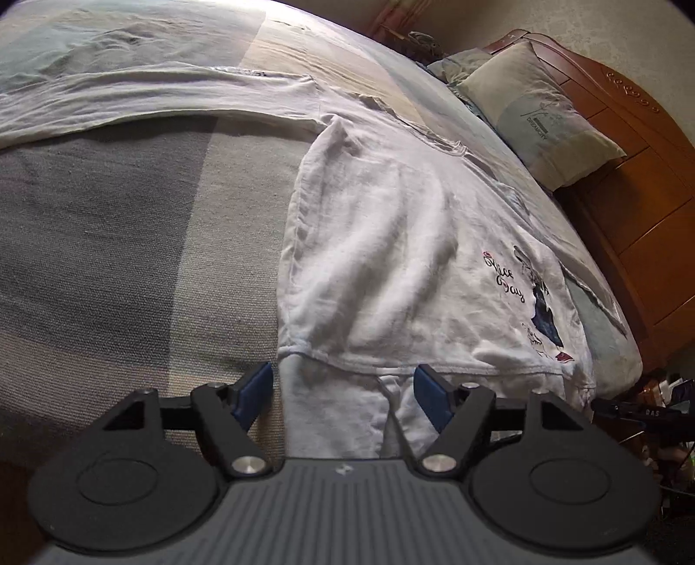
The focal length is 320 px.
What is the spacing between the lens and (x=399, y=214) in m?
0.291

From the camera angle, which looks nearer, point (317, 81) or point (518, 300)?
point (518, 300)

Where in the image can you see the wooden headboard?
(642, 208)

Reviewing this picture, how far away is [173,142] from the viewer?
0.663 ft

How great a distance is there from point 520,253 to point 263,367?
0.414 metres

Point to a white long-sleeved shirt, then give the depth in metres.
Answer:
(391, 260), 0.251 metres

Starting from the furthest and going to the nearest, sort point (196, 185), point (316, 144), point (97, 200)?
1. point (316, 144)
2. point (196, 185)
3. point (97, 200)

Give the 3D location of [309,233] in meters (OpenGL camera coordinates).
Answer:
(-0.024, 0.041, -0.222)

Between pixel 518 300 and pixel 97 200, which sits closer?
pixel 97 200

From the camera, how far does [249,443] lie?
0.067 metres

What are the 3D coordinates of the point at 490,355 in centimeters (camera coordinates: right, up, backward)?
(12.0, -5.2, -24.4)

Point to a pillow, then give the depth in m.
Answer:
(539,117), 0.837 m

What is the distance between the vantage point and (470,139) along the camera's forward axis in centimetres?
66.5

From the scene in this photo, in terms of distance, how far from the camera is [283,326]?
17.2 centimetres

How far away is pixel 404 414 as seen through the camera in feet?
0.605

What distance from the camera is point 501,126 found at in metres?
0.974

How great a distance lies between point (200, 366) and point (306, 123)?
25.9 centimetres

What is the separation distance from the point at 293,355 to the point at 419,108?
62.9 centimetres

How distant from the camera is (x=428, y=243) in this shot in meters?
0.284

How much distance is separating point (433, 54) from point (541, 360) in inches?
77.92
